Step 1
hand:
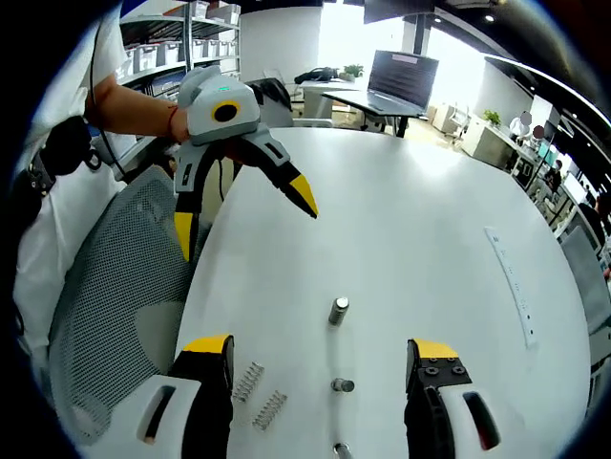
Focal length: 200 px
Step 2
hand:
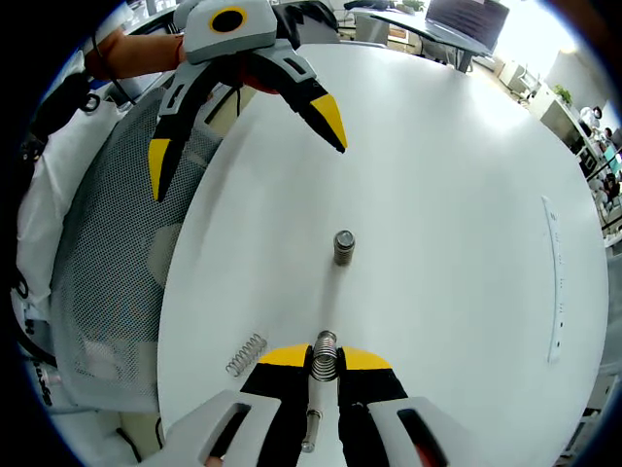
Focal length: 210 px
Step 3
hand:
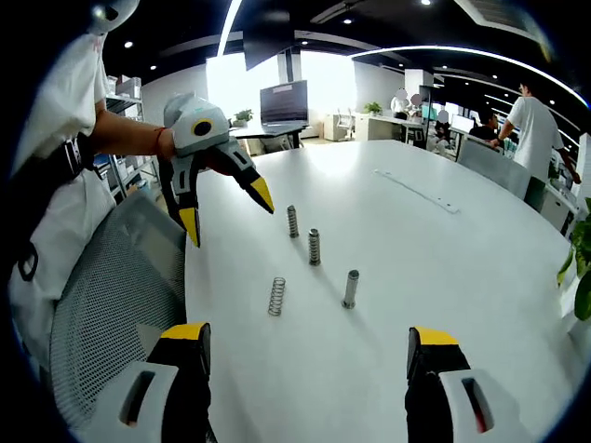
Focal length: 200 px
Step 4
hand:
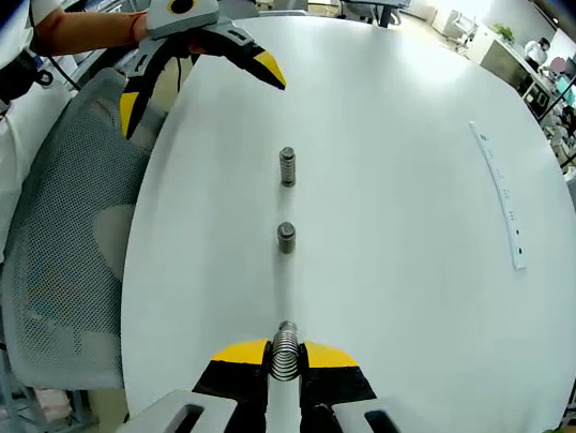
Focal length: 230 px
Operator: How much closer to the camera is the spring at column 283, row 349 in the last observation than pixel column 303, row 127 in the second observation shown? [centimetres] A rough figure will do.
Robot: 15 cm
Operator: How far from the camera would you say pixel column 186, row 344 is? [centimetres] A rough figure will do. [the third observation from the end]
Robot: approximately 18 cm
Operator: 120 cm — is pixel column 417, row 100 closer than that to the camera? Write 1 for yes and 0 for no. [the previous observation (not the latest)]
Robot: 0
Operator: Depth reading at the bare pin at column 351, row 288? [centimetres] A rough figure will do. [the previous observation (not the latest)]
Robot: approximately 20 cm
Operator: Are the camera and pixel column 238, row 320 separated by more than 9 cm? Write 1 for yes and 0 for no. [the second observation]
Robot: 1
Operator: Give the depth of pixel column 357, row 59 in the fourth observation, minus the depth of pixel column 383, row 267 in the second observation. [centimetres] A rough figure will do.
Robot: 18 cm
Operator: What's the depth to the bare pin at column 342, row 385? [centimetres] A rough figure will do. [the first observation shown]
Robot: approximately 14 cm
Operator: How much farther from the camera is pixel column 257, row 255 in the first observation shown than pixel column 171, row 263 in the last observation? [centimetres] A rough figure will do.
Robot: 6 cm
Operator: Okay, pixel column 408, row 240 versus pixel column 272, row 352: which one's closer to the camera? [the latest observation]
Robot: pixel column 272, row 352
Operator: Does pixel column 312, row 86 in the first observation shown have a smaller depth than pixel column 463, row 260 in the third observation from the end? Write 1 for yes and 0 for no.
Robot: 0
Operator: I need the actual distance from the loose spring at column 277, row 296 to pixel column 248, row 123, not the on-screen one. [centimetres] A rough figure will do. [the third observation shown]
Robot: approximately 337 cm
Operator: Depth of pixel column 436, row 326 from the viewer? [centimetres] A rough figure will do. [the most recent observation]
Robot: approximately 20 cm
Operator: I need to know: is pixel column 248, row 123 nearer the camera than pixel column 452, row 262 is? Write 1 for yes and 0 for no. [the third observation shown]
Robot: 0
